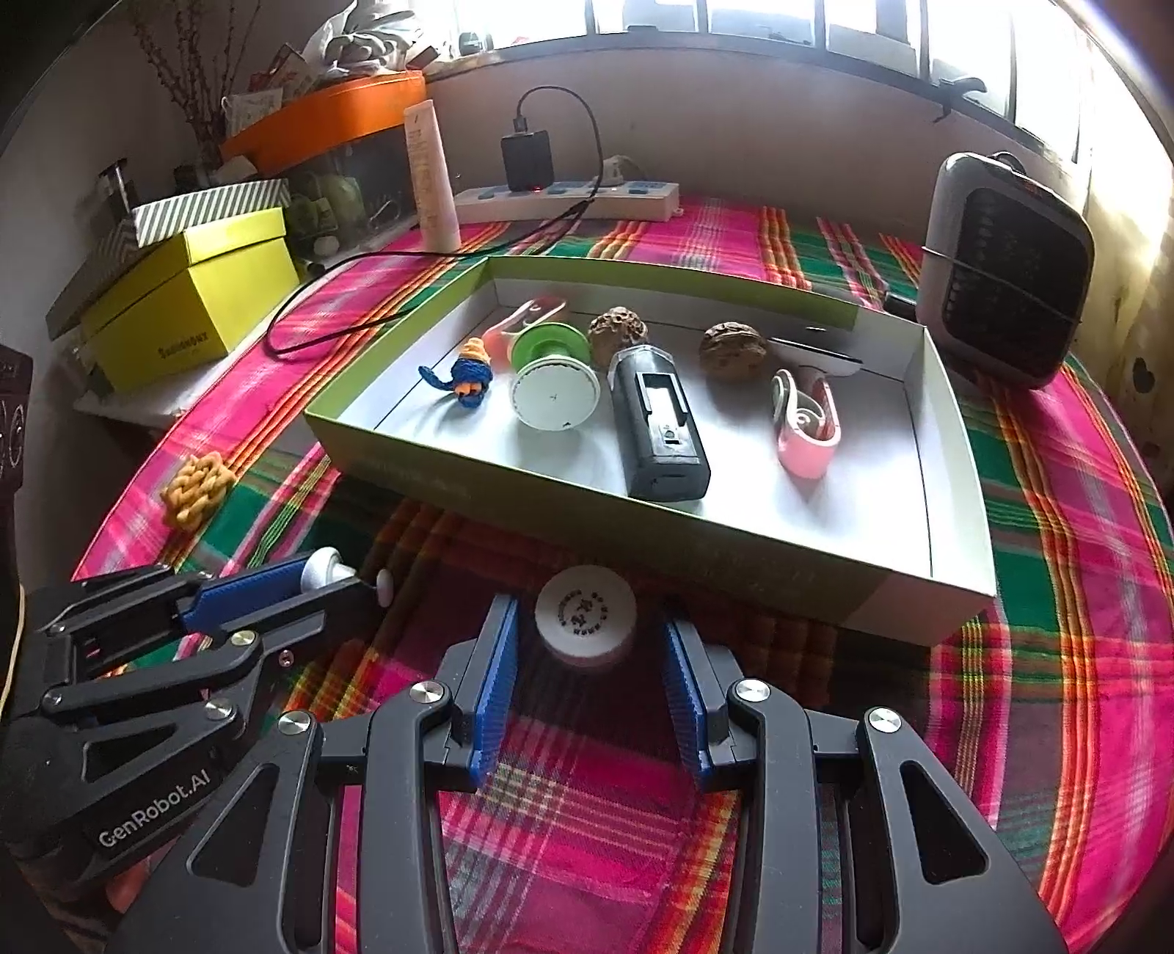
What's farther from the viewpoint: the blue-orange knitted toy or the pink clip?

the blue-orange knitted toy

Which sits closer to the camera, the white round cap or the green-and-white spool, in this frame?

the white round cap

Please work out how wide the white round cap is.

1.0 in

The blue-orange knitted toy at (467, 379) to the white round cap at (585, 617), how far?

4.9 in

